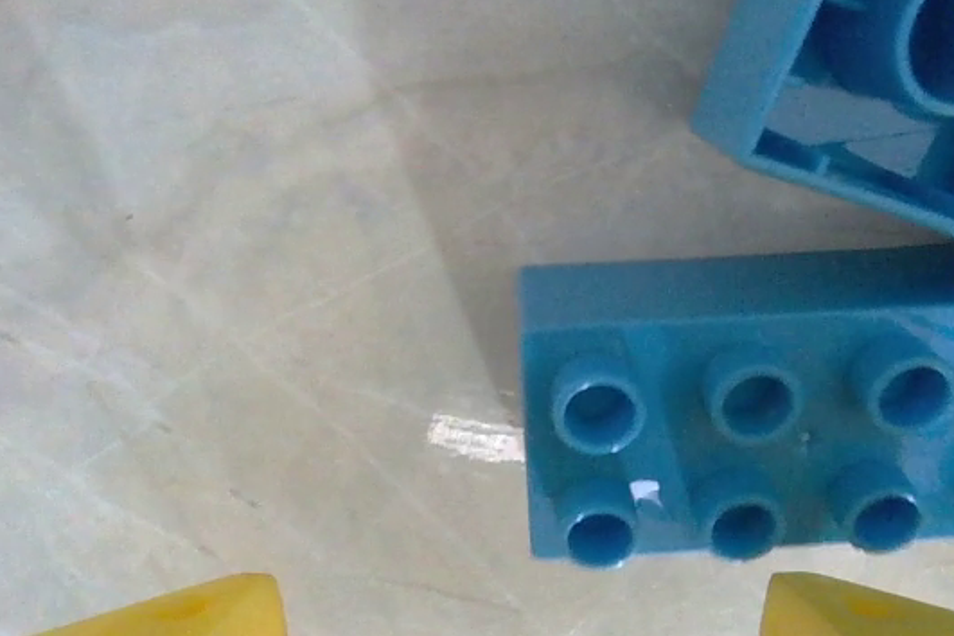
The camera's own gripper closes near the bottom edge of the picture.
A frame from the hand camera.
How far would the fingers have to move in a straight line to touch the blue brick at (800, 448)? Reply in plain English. approx 4.1 cm
